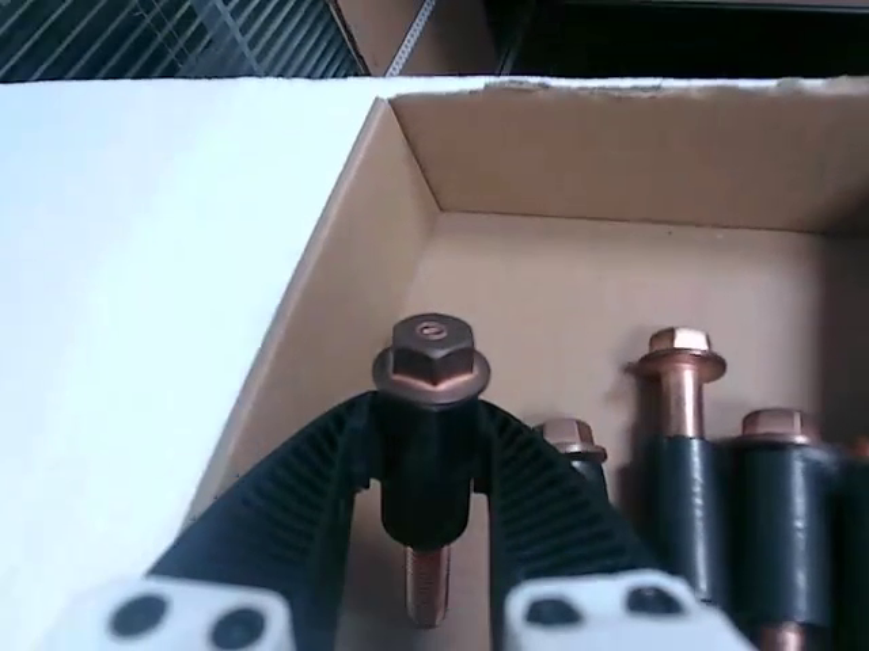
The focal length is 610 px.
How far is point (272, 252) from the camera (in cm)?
23.4
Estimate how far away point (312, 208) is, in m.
0.241
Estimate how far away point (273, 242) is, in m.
0.237
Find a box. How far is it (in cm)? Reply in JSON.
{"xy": [577, 220], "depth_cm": 19.9}
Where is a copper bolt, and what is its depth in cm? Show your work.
Location: (680, 358)
Endpoints: (662, 424), (693, 330)
Span in pixels = √((693 − 662)² + (424 − 330)²) = 99 px
Actual span ≈ 2.5 cm
Depth = focal length × actual span ÷ span in pixels = 610 × 2.5 ÷ 99 = 15.4 cm
